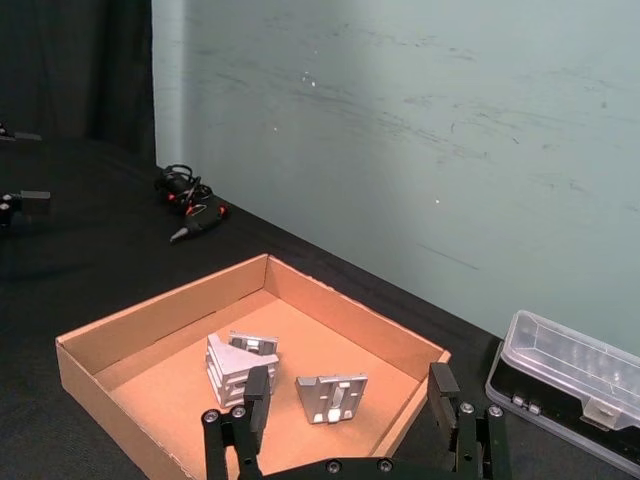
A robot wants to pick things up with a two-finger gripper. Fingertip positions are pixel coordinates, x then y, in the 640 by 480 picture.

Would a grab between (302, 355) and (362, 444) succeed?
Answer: Yes

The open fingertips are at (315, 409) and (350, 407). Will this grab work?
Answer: No

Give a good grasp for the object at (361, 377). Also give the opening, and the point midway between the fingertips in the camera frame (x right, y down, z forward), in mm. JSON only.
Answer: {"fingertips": [[289, 405], [370, 399]], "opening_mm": 60, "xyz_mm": [8, 113, 273]}

